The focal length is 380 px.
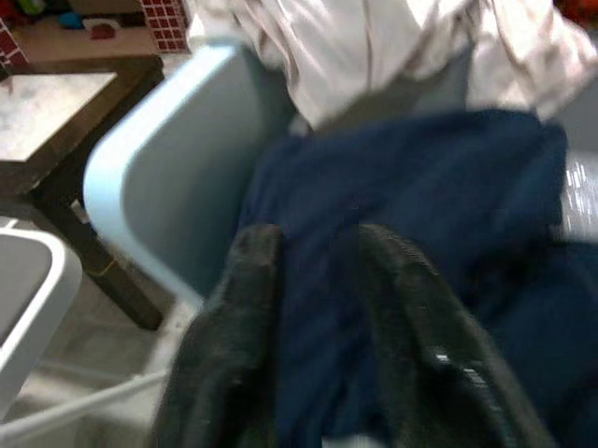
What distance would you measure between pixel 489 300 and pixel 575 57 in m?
0.262

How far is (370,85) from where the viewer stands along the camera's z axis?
0.274 meters

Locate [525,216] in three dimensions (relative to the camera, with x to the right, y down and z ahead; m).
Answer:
(0.094, -0.003, 0.158)

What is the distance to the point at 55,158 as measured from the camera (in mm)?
551

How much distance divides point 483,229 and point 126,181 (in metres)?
0.166

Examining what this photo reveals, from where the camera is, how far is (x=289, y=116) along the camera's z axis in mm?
285

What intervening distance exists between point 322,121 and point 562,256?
170 mm

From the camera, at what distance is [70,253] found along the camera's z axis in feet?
1.443

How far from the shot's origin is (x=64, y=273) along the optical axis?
426 mm

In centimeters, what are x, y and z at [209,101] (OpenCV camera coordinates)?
(-5.4, -7.3, 22.5)

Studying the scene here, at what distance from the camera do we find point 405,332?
0.215 ft

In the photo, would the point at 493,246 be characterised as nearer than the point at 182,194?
Yes

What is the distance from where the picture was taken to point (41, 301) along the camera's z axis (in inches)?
15.89

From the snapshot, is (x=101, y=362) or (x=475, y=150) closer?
(x=475, y=150)

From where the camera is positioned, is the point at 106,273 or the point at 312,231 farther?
the point at 106,273

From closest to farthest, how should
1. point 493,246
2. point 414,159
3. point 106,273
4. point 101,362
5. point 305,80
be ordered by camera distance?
point 493,246
point 414,159
point 305,80
point 106,273
point 101,362

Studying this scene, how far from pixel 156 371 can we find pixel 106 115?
506 mm

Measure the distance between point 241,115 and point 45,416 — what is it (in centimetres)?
37.8

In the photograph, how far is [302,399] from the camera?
0.151m

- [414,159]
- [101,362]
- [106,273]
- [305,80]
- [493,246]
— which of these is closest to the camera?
[493,246]

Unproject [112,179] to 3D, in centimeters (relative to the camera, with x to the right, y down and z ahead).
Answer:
(-9.4, -2.2, 19.0)

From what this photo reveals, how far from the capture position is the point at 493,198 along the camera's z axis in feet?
0.539

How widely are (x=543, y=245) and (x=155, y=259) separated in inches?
7.33
